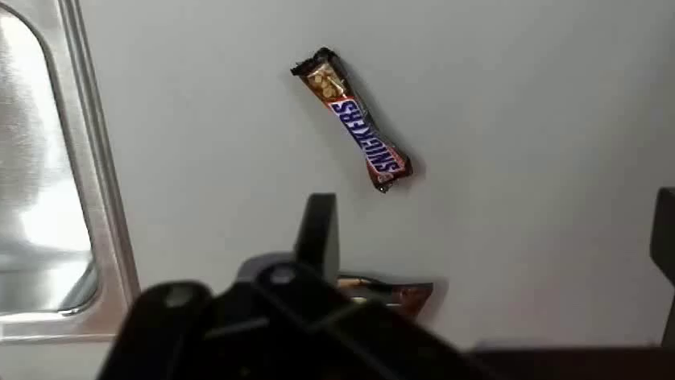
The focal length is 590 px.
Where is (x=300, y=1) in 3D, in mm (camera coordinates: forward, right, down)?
(444, -28, -144)

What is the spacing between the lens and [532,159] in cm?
50.3

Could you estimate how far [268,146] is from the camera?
50.5 centimetres

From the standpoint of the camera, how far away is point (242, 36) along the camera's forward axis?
459 millimetres

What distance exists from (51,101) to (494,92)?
39.6 cm

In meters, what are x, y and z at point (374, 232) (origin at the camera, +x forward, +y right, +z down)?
(0.544, 0.034, 0.038)

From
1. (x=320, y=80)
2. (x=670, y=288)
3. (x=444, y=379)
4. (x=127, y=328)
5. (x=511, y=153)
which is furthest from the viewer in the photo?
(x=670, y=288)

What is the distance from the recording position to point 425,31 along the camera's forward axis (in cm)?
45.1

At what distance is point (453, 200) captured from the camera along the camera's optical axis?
0.525 meters

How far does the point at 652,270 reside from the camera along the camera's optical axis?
55.8 centimetres

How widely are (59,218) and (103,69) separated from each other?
0.215 meters

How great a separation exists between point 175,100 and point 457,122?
23.2 centimetres

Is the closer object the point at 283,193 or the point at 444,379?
the point at 444,379

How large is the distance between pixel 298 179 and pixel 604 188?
0.274m

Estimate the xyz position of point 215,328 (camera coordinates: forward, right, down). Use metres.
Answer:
(0.114, -0.022, 0.026)

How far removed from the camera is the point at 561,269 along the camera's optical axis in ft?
1.840

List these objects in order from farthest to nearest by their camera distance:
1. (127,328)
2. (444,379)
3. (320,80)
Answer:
(320,80) → (127,328) → (444,379)

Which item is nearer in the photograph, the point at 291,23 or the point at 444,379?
the point at 444,379

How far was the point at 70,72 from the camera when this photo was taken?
0.481 metres

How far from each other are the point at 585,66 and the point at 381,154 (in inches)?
7.12

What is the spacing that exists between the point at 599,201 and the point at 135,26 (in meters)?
0.420

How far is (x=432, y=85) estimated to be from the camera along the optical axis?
1.548 ft

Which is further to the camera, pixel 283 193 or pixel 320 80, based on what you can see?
pixel 283 193
